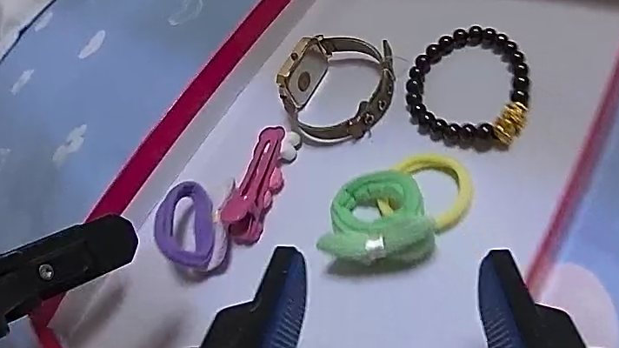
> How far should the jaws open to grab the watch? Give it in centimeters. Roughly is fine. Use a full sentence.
Measured across, the watch comes to 6 centimeters.
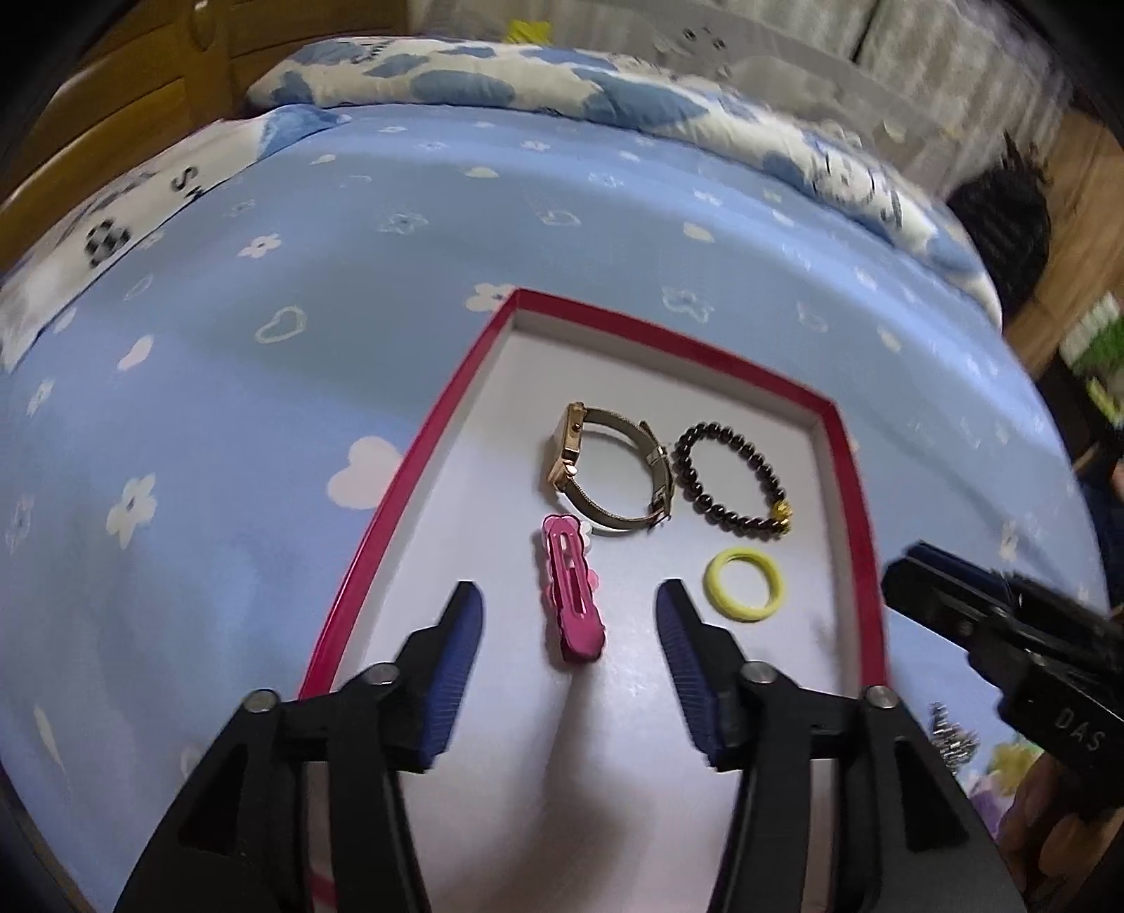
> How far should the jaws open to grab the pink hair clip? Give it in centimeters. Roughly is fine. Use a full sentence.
Measured across, the pink hair clip comes to 2 centimeters.
